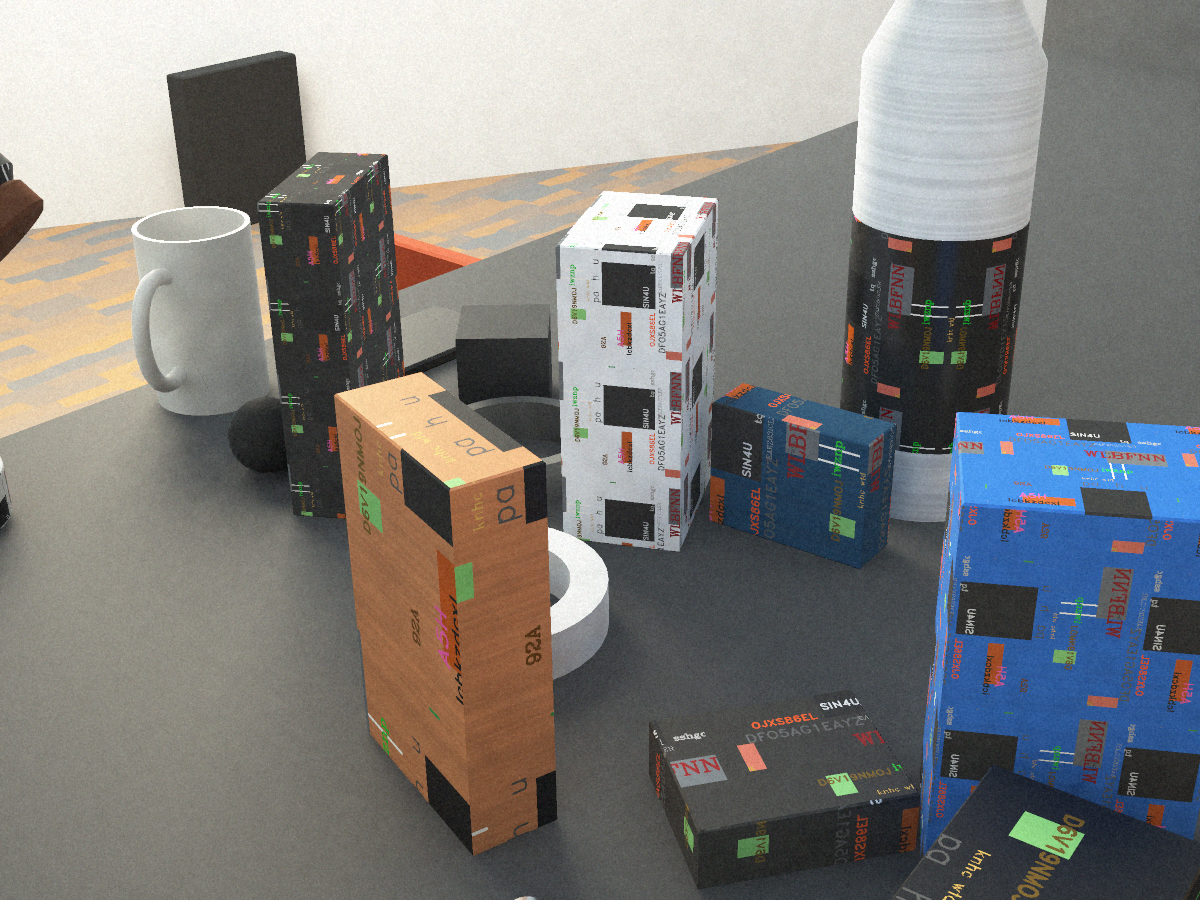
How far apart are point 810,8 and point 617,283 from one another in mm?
3786

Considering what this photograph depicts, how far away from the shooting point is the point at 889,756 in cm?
58.7

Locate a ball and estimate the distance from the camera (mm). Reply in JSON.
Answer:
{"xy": [259, 435], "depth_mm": 839}

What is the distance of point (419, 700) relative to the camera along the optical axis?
1.921 feet

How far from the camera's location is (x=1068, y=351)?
39.61 inches

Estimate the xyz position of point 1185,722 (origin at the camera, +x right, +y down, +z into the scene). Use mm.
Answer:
(195, 91, 509)

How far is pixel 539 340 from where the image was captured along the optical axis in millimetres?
897

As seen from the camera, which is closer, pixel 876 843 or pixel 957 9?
pixel 876 843

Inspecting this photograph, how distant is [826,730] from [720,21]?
150.98 inches

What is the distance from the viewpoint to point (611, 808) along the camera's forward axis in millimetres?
604

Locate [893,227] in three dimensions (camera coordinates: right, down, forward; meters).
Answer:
(0.143, -0.108, 0.745)

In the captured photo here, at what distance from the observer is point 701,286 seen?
76.4 centimetres

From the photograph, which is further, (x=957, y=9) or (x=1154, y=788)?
(x=957, y=9)

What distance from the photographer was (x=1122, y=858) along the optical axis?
1.539ft

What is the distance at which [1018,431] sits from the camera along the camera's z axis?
53.4 centimetres

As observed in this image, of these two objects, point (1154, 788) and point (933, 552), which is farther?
point (933, 552)

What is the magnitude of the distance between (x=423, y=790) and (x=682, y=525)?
227 millimetres

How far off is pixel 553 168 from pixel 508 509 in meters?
3.780
